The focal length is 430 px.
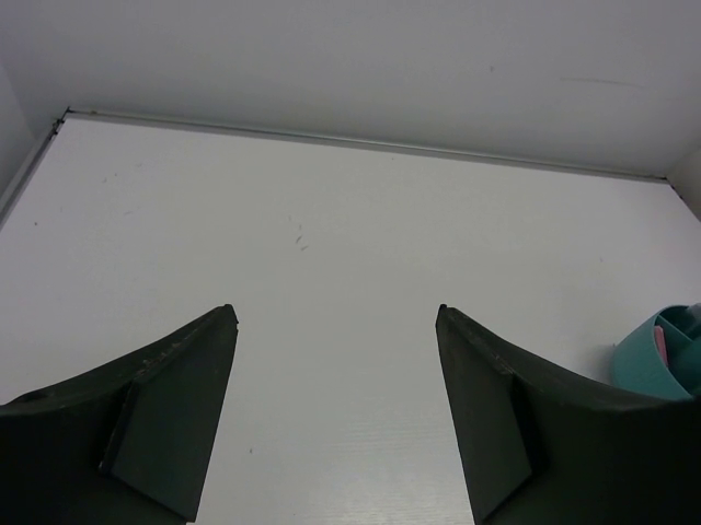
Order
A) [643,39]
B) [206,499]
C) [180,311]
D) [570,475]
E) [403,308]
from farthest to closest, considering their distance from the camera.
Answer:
[643,39]
[403,308]
[180,311]
[206,499]
[570,475]

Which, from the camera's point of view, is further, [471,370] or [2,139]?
[2,139]

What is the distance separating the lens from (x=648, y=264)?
0.671 m

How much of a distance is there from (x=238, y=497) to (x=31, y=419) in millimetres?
368

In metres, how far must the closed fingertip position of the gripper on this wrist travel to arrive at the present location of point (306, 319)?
0.352

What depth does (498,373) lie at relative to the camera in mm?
89

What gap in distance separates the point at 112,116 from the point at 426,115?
1.708 ft

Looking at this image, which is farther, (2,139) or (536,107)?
(536,107)

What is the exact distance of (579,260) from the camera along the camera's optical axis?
25.39 inches

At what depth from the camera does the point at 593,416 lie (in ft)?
0.181

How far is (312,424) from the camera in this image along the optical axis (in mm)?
420

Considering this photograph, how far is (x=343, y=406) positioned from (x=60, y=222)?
1.336 ft

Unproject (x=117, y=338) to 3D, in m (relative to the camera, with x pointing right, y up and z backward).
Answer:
(-0.244, -0.078, -0.440)

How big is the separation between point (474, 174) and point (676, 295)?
14.00 inches

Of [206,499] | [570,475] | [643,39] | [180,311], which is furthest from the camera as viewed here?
[643,39]

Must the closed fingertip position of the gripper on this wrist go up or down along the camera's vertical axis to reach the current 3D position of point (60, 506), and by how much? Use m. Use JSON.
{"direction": "down", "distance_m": 0.019}

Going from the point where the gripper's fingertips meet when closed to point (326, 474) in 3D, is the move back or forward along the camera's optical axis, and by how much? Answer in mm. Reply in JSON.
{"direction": "forward", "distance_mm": 245}

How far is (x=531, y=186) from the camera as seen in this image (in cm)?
74.6

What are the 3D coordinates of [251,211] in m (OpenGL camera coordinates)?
(-0.141, 0.070, -0.587)

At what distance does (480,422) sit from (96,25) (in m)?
0.736

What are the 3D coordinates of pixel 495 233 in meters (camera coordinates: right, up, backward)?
(0.214, 0.045, -0.650)

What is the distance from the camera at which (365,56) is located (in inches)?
26.40

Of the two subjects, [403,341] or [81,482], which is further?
[403,341]

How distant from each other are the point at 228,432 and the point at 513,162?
2.235 ft

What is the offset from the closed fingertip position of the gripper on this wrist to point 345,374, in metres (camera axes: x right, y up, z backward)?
(-0.003, -0.101, -0.311)

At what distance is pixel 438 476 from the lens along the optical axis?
1.348ft

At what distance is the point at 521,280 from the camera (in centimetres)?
59.7
